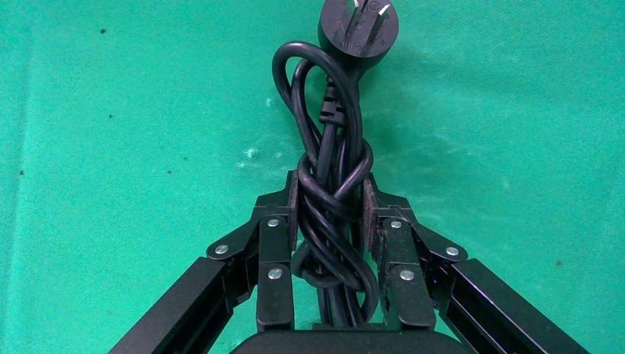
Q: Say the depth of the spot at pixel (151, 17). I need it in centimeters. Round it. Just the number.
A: 18
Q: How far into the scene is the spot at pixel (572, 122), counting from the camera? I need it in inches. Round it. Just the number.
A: 7
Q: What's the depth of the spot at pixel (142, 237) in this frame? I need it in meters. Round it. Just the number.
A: 0.20
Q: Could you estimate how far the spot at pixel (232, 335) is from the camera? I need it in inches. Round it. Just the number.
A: 8
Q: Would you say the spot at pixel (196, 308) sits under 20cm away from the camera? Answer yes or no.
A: Yes
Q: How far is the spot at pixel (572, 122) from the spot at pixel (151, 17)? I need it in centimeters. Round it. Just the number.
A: 24
